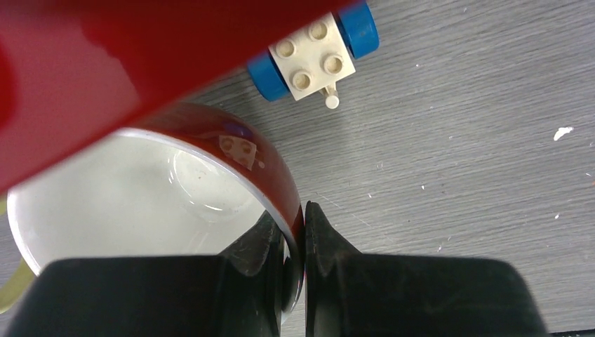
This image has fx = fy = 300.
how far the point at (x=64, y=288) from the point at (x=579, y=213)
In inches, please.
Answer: About 10.8 inches, straight-line.
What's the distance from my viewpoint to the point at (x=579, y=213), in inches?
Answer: Approximately 7.9 inches.
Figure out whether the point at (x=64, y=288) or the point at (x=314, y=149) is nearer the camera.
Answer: Should be the point at (x=64, y=288).
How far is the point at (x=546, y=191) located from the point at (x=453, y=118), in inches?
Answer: That's roughly 3.4 inches.
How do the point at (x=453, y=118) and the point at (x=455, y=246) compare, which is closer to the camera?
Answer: That would be the point at (x=453, y=118).
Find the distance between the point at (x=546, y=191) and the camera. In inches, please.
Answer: The depth is 7.7 inches.
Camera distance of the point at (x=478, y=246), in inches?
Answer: Depth: 8.6 inches.
